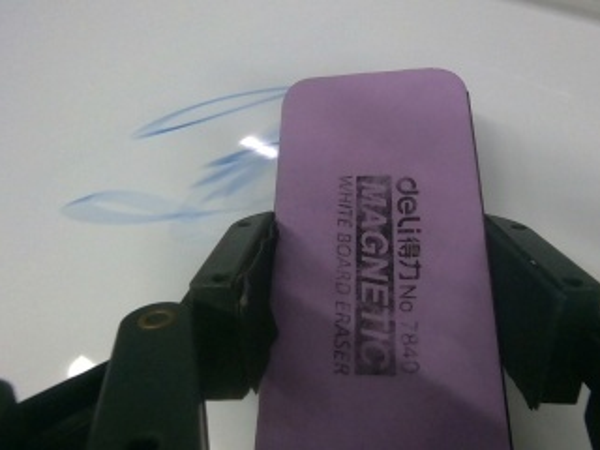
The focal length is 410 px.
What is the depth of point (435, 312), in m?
0.081
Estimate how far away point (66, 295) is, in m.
0.132
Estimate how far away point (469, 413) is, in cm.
7.5
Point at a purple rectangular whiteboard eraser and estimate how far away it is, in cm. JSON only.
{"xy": [381, 381], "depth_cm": 7.8}
